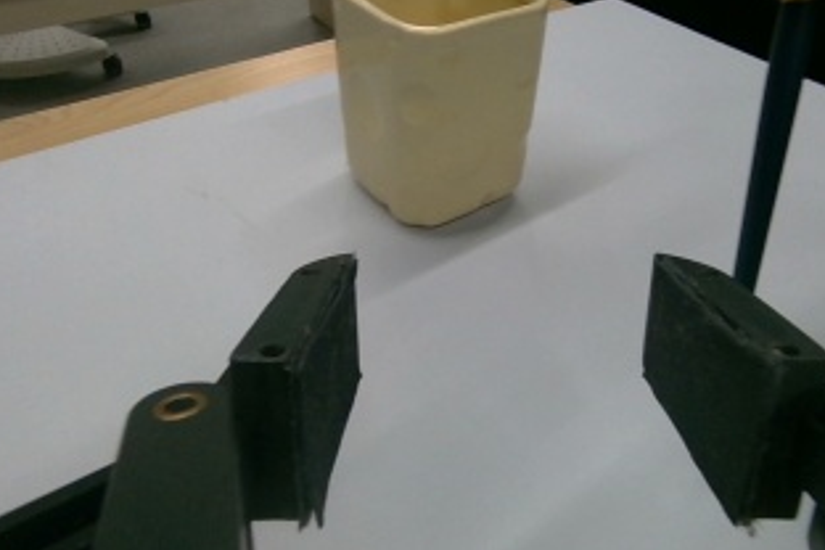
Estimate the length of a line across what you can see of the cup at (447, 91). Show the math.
True size ~ 9.4 cm
Edge pixels: (342, 91), (535, 91)
Apparent size = 535 - 342 = 193 px
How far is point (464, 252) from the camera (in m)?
0.29
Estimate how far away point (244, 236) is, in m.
0.30
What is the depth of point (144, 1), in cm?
125.1
